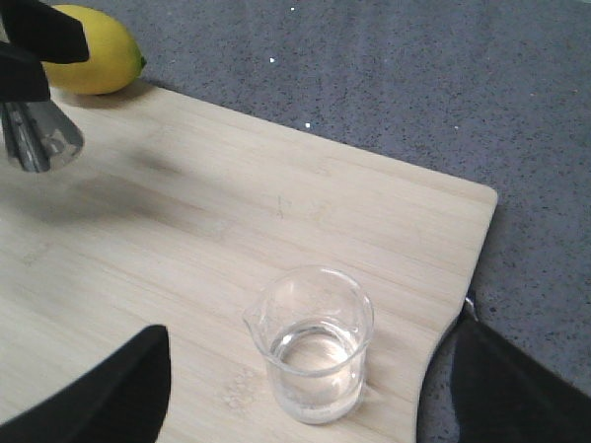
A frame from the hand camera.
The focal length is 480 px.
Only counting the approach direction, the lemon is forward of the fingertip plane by 28.7 cm.
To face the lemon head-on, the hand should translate 14.9 cm to the left and 5.7 cm up.
